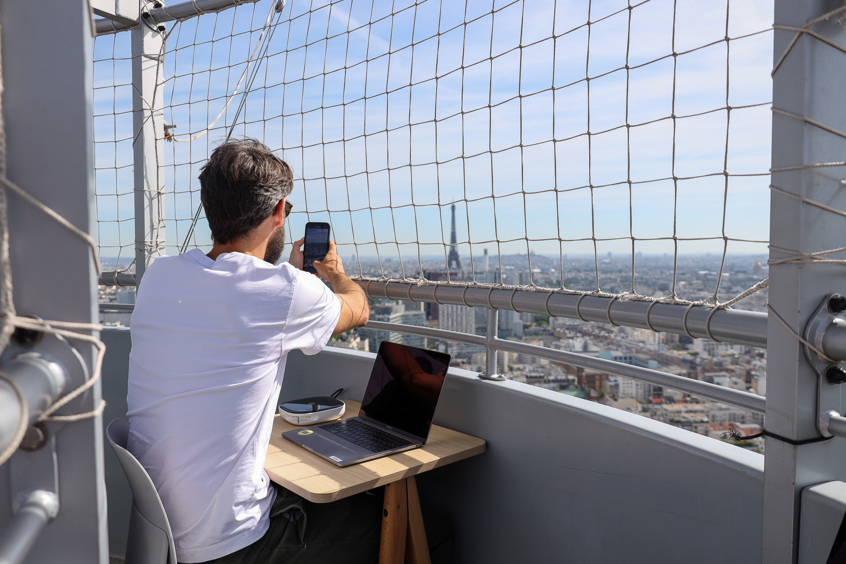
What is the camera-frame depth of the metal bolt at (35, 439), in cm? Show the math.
Edge pixels: (23, 437), (48, 437)
Real size across the view ≈ 1.9 cm
Size in pixels = 48 − 23 = 25 px
Focal length ≈ 540 px
Depth = focal length × real size / size in pixels = 540 × 1.9 / 25 = 41.0 cm
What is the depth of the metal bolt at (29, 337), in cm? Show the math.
Edge pixels: (12, 333), (41, 339)
Real size across the view ≈ 2.1 cm
Size in pixels = √((41 − 12)² + (339 − 333)²) = 30 px
Depth = focal length × real size / size in pixels = 540 × 2.1 / 30 = 37.8 cm
